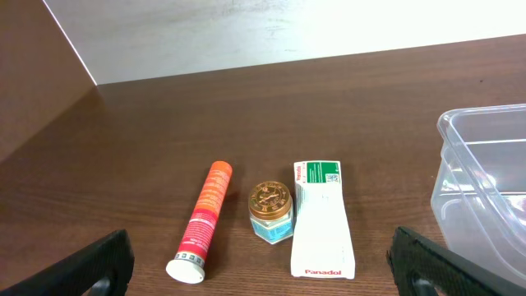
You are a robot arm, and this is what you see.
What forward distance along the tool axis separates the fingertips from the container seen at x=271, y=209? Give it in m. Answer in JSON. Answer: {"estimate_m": 0.118}
